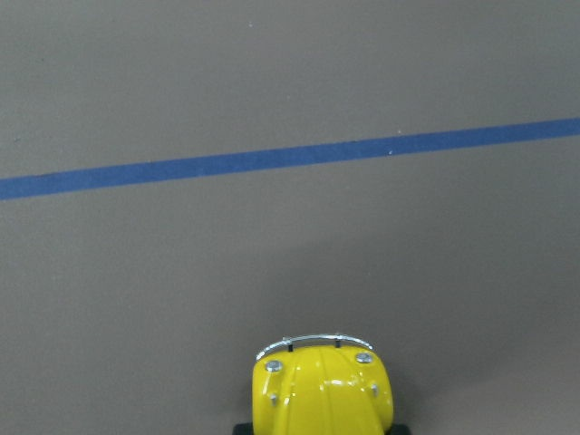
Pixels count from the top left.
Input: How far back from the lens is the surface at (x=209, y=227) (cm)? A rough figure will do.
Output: About 19 cm from the camera.
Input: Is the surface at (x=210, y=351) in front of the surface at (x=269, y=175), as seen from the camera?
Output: yes
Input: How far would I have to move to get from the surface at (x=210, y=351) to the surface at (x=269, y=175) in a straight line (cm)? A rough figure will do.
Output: Roughly 8 cm.
